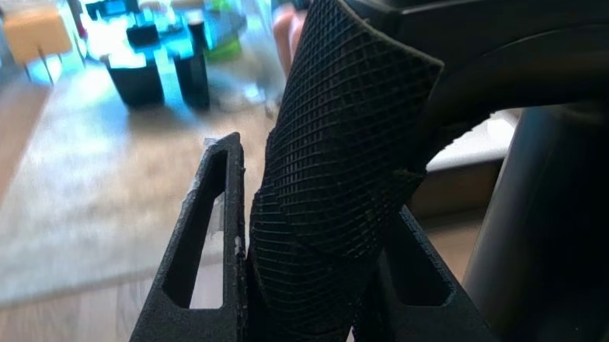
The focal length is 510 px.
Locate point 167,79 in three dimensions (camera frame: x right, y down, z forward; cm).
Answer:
(-90.7, -60.5, 316.7)

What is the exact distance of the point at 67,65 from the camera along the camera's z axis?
3771 millimetres

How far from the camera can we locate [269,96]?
2902 mm

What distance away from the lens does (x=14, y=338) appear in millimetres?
1550

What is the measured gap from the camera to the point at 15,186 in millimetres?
2339

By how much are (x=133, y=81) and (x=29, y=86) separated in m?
1.250

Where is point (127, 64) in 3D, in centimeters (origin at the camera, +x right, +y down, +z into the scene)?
(-92.0, -55.2, 246.5)

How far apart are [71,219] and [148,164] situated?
0.479 meters

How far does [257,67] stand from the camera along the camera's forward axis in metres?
3.322

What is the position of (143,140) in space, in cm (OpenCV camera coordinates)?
(-88.6, -16.9, 262.0)

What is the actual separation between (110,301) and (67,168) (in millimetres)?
1059

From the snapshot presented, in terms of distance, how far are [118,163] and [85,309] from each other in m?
0.975

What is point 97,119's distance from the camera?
290.1 cm

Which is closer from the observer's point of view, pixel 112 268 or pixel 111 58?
pixel 112 268

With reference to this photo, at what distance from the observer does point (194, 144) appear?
8.202 feet

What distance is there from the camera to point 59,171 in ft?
7.935

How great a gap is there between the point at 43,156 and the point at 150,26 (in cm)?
93.0

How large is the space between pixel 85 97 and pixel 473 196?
101.87 inches

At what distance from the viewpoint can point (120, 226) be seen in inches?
79.04
